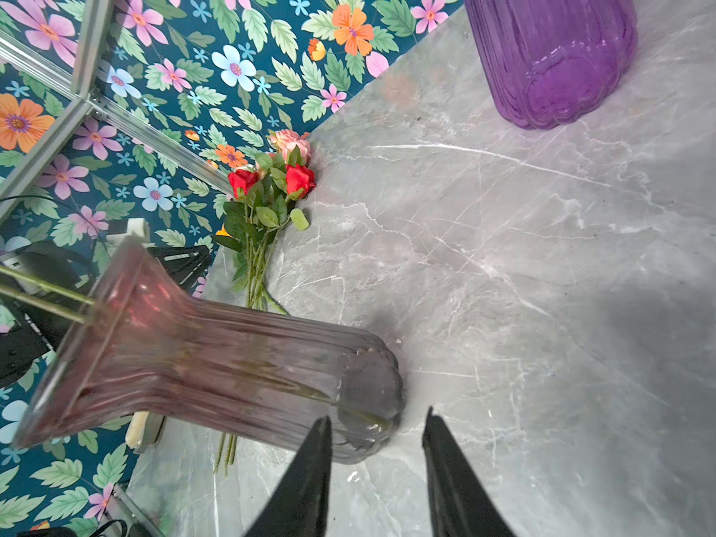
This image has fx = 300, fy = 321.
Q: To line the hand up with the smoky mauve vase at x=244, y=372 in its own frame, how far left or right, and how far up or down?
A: Go 7.7 centimeters left and 4.9 centimeters down.
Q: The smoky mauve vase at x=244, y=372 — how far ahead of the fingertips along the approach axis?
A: Still 7.2 centimeters.
